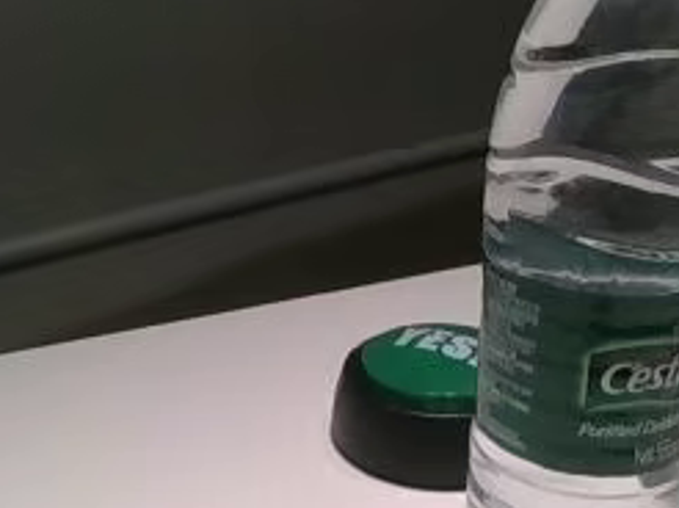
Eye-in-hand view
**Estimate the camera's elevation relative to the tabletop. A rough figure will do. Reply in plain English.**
It's 24 cm up.

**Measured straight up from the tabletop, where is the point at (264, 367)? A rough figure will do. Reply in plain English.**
Its height is 0 cm.

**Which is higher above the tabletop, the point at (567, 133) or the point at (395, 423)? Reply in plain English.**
It's the point at (567, 133).

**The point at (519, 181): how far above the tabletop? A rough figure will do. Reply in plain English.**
Its height is 15 cm.

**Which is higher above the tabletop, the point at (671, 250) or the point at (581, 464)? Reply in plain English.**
It's the point at (671, 250).

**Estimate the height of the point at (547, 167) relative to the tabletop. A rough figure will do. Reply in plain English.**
It's 15 cm up.

